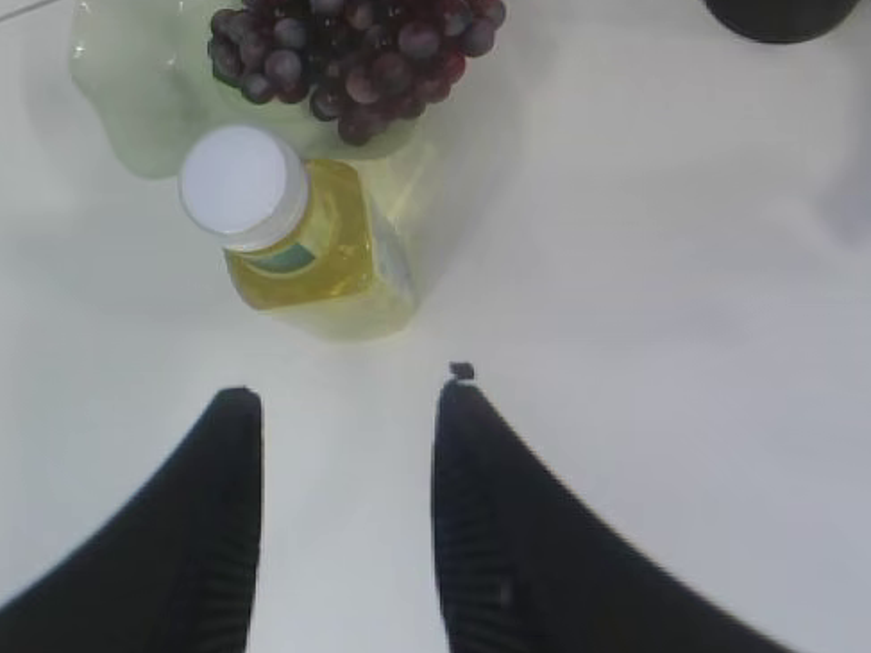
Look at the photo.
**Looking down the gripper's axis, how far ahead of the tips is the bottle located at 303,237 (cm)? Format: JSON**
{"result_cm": 18.9}

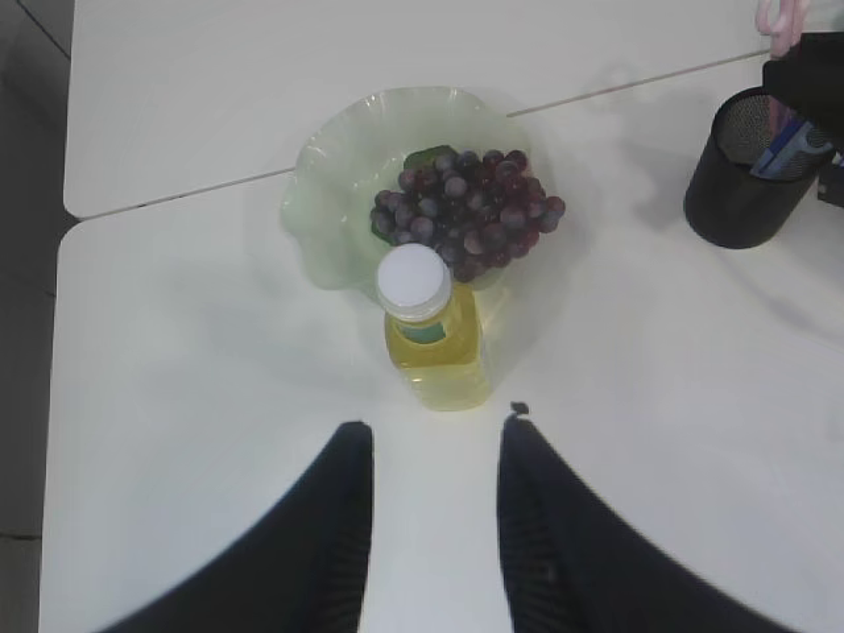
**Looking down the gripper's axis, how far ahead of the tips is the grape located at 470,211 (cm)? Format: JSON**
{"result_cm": 40.5}

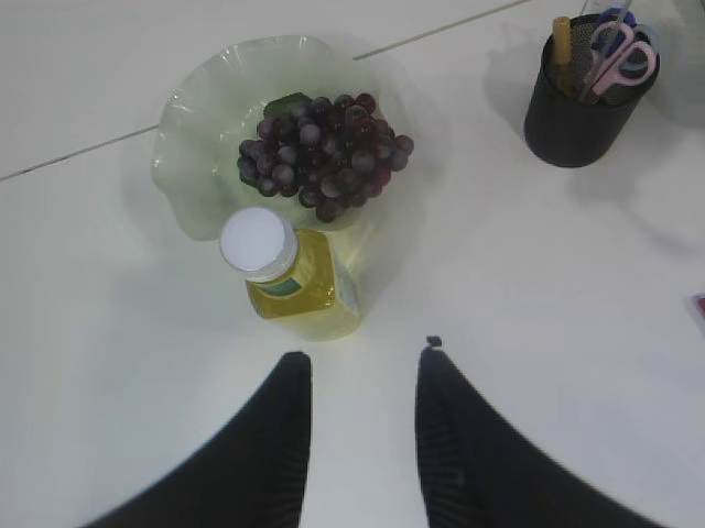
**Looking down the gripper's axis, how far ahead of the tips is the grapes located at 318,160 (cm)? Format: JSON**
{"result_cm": 36.1}

